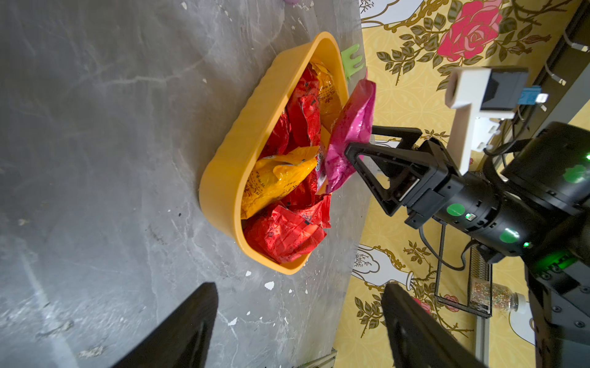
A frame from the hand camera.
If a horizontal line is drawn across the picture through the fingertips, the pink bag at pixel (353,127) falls above it.
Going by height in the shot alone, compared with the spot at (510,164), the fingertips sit lower.
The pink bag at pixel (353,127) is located 17 cm from the end effector's fingertips.
